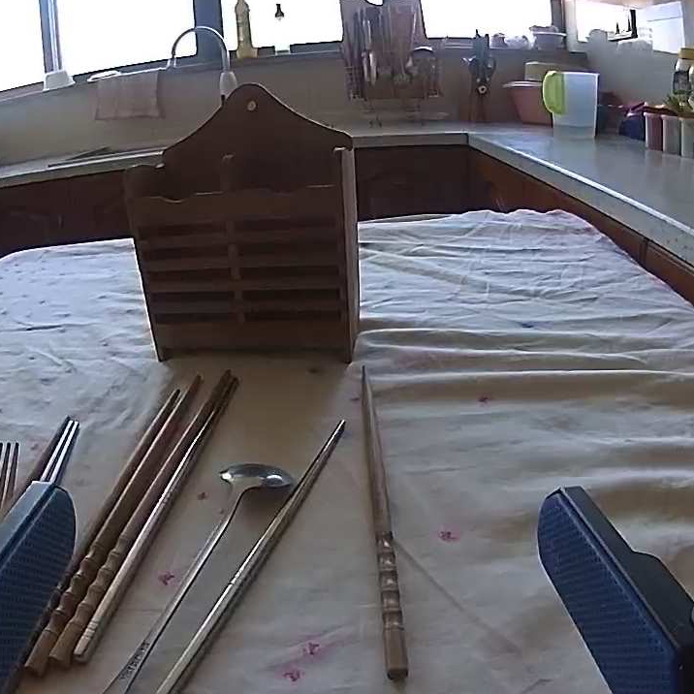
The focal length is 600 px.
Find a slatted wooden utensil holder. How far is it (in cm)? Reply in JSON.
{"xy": [243, 217], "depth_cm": 37.2}
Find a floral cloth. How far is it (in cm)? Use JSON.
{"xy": [529, 361], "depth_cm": 36.7}
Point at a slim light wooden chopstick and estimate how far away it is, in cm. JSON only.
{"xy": [394, 646], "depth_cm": 17.6}
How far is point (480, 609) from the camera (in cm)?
19.1
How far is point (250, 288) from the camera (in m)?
0.388
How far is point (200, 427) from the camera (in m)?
0.329
